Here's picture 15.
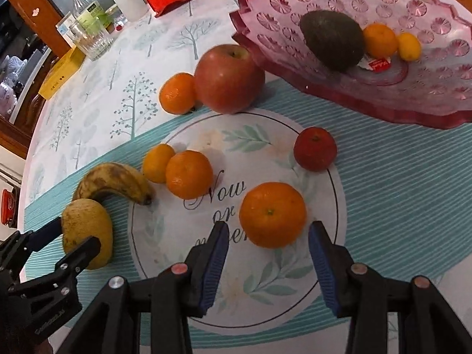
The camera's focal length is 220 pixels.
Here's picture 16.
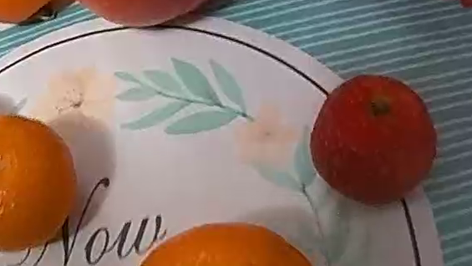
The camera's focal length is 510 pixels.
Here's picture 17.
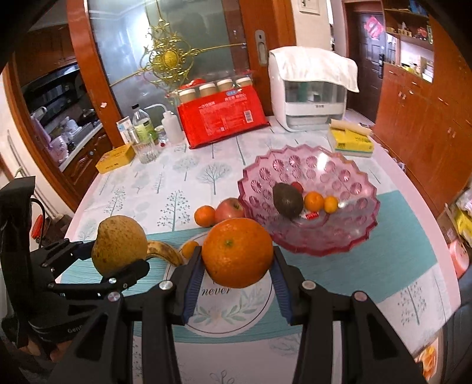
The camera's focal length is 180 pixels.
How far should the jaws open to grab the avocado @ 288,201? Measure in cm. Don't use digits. six centimetres
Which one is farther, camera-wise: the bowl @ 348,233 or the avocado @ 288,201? the avocado
